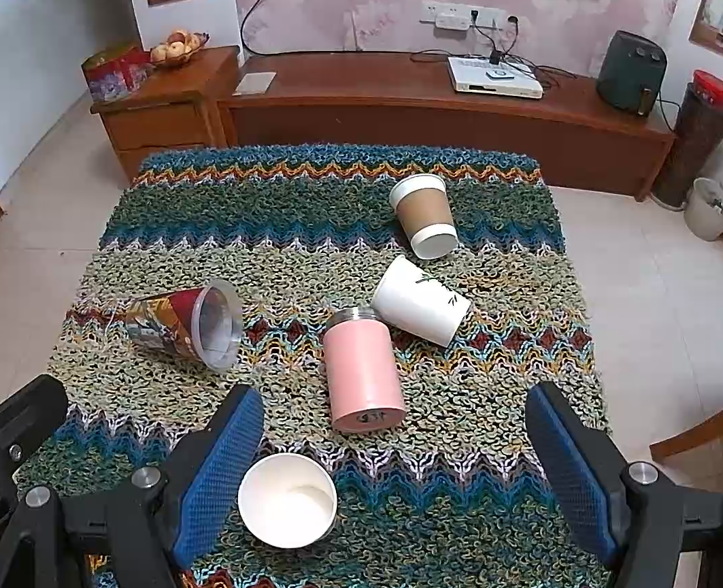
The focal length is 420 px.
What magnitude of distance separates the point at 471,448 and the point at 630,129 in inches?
57.03

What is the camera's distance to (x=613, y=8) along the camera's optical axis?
1.167m

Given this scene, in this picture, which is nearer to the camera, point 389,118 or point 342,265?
point 342,265

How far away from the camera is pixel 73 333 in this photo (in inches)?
17.85

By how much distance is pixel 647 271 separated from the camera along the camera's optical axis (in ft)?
4.253

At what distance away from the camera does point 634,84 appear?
117.4 centimetres

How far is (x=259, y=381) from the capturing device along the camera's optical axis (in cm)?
41.4

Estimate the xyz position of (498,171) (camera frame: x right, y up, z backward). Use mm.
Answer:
(204, 183, -590)

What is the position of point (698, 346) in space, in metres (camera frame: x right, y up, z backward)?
(1.155, -0.199, -1.104)

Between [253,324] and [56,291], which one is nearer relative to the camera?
[253,324]

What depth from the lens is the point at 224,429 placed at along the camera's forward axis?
0.096 metres

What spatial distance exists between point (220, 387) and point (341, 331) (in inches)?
5.72

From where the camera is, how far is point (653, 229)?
1419 millimetres

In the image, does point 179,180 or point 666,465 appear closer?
point 179,180

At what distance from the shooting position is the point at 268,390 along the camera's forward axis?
41.0cm

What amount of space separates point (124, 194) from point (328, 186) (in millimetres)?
343

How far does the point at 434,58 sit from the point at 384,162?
117.3 cm
